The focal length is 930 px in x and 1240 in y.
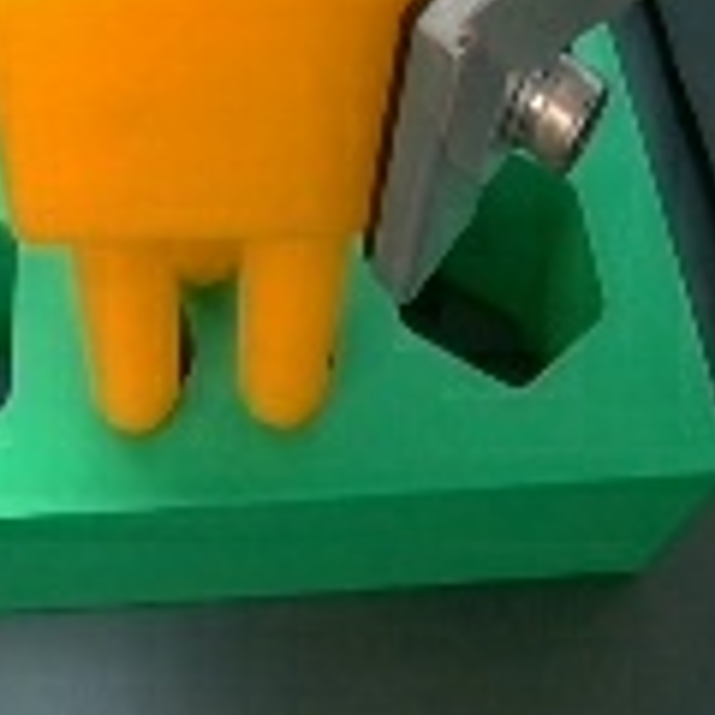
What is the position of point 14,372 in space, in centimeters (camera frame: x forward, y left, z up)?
(19.8, 7.6, -0.3)

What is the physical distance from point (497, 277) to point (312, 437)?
8.8 centimetres

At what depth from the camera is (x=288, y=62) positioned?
0.386 feet

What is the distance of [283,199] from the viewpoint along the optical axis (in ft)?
0.444

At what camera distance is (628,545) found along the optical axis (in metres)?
0.242

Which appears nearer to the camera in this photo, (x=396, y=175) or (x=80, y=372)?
(x=396, y=175)

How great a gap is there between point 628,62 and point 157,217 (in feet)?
0.757

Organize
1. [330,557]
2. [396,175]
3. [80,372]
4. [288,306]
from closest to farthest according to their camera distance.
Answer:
[396,175] < [288,306] < [80,372] < [330,557]

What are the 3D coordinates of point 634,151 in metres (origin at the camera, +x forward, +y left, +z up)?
(0.246, -0.068, 0.039)

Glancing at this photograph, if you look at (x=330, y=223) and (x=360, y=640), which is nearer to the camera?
(x=330, y=223)

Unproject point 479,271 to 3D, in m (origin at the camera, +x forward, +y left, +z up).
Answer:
(0.273, -0.033, 0.019)

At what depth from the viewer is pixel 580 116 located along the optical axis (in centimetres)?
11.3

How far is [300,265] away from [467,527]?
0.263ft

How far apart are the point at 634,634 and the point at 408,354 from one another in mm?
86

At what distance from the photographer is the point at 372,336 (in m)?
0.215

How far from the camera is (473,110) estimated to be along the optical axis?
0.112 m

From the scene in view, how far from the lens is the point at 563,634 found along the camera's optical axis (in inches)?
9.84

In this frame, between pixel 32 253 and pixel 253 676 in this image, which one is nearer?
pixel 32 253

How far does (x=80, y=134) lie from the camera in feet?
0.405

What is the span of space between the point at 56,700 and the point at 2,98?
0.460 feet

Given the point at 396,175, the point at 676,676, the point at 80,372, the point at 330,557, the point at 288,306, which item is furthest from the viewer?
the point at 676,676

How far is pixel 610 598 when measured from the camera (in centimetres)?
25.6

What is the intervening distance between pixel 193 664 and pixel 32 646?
4.0 cm
